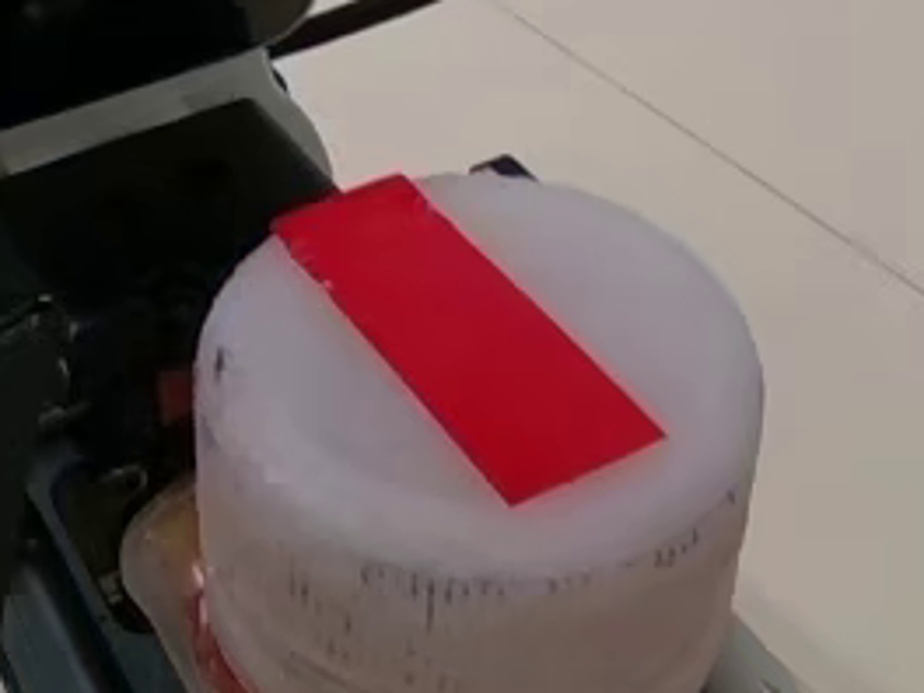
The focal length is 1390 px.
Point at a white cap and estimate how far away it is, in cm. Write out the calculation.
Location: (453, 638)
Endpoints: (201, 484), (750, 484)
Span in the image = 750 - 201 = 549 px
Physical span ≈ 3.9 cm
Distance = focal length · physical span / span in the image = 1390 · 3.9 / 549 = 9.9 cm
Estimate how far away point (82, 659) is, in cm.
12.9
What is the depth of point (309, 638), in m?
0.10
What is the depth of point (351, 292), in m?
0.11
